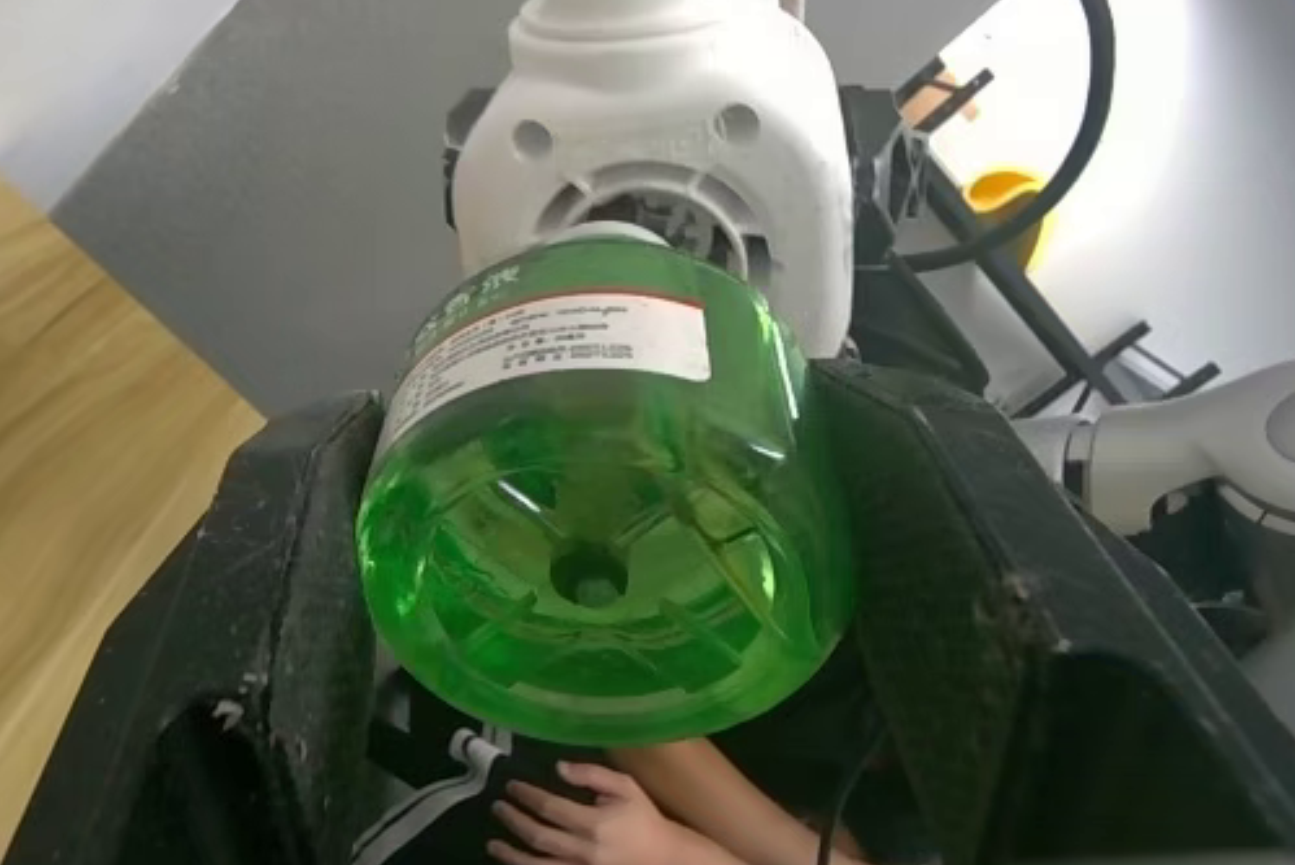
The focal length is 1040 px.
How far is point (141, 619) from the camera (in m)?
0.066
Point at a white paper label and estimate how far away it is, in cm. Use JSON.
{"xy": [650, 333], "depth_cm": 8.9}
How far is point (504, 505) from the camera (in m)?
0.088
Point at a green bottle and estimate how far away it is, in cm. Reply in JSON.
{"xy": [603, 528], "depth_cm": 8.8}
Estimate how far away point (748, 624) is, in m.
0.091
